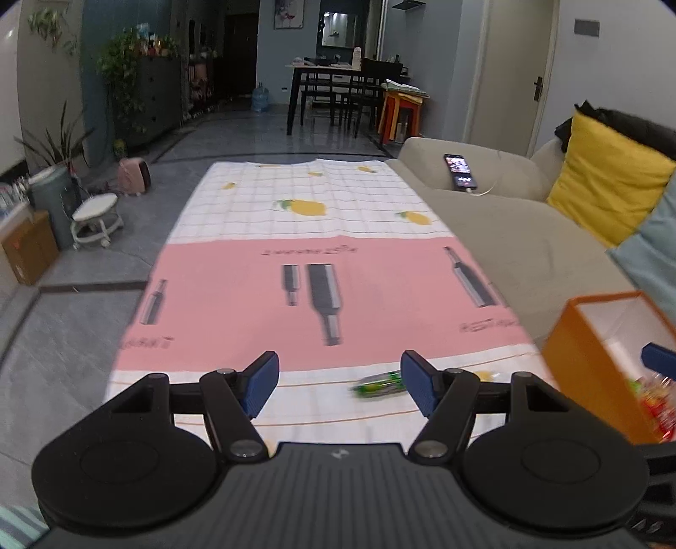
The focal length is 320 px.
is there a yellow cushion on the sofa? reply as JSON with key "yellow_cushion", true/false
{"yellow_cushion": true}
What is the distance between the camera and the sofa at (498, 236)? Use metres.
About 0.677m from the camera.
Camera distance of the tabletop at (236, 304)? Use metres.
It's 0.436m away.
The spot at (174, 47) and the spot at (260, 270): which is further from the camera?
The spot at (174, 47) is more distant.
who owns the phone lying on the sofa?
Can't tell who owns the phone from a photo.
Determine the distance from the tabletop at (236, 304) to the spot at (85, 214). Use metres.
Best guess: 1.281m.
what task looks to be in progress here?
Probably picking up the small green item from the cloth-covered table, though one frame can't confirm it.
